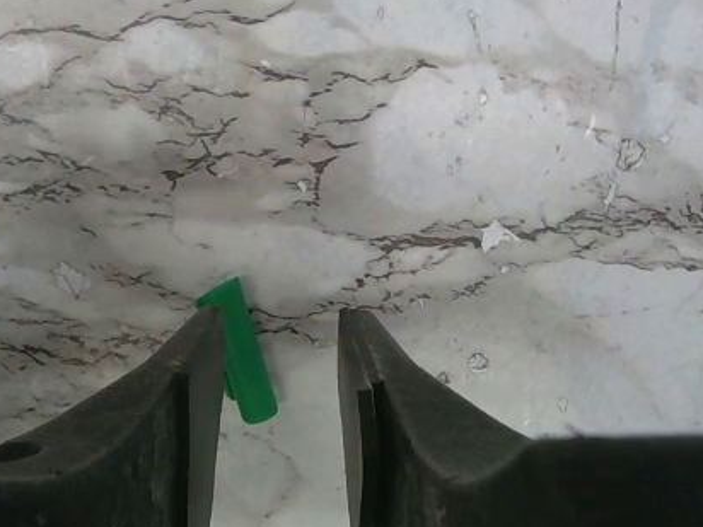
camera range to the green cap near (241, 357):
19 centimeters
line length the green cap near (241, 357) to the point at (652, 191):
12 centimeters
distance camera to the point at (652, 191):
19 centimeters
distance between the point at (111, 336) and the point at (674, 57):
18 centimeters
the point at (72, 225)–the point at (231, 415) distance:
7 centimeters
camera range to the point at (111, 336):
19 centimeters
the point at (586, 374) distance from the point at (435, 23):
11 centimeters
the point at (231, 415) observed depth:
20 centimeters
